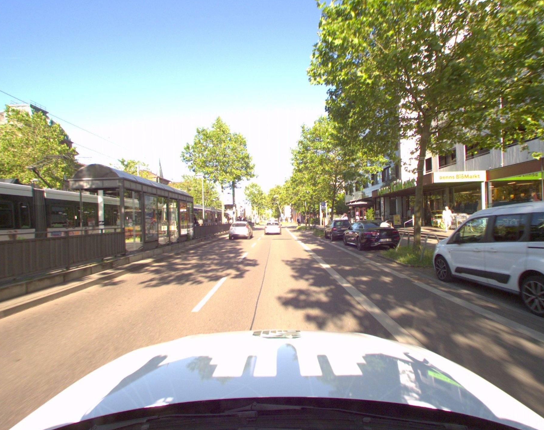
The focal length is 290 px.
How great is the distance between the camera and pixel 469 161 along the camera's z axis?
2398 centimetres

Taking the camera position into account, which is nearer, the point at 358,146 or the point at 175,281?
the point at 175,281

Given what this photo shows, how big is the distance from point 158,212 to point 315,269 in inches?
290

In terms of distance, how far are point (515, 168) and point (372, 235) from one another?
10520mm

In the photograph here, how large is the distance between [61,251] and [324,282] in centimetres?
626

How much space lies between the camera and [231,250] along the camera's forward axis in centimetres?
1517

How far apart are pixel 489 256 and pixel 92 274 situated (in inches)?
360

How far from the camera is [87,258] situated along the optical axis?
307 inches

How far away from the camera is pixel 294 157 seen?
2622 cm

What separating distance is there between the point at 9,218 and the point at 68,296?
44.8ft

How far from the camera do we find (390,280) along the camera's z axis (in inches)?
290

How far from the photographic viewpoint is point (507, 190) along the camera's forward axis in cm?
2579

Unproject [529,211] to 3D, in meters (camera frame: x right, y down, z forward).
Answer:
(4.20, -0.05, 4.76)

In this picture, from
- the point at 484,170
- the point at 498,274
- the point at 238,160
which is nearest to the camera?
the point at 498,274

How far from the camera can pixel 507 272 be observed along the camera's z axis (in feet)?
16.9

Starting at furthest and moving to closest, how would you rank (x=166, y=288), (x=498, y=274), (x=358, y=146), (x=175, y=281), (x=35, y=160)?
(x=35, y=160)
(x=358, y=146)
(x=175, y=281)
(x=166, y=288)
(x=498, y=274)

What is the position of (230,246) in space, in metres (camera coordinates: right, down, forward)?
(-2.46, 1.84, 17.37)

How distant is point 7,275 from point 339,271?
25.1ft

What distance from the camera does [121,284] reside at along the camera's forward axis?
7.24 m

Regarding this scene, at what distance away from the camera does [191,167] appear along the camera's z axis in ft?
103

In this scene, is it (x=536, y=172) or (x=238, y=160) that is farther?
(x=238, y=160)

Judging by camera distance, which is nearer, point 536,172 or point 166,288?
point 166,288

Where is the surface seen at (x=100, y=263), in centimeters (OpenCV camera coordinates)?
(-479, 133, 816)
